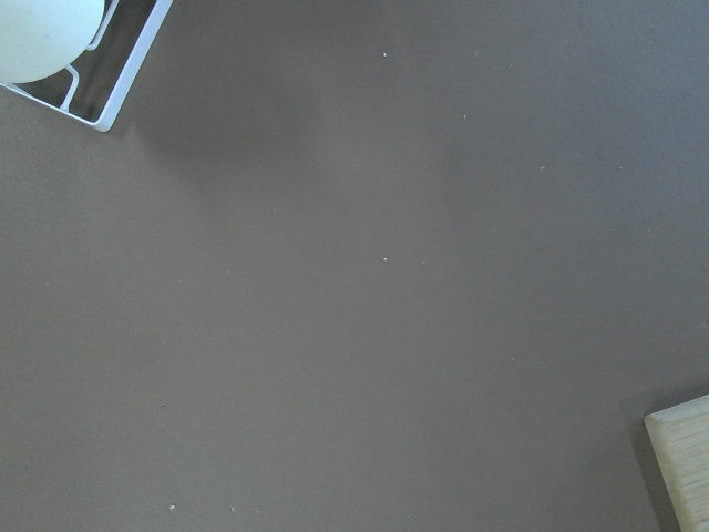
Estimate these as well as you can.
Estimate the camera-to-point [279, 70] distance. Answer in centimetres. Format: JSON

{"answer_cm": 33.9}

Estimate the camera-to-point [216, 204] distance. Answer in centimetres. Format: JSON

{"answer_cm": 33.4}

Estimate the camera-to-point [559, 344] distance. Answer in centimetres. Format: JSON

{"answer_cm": 32.9}

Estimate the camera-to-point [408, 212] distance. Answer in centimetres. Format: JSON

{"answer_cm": 33.4}

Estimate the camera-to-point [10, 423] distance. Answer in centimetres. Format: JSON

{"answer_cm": 32.7}

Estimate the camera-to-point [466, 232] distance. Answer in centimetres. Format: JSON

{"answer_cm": 33.3}

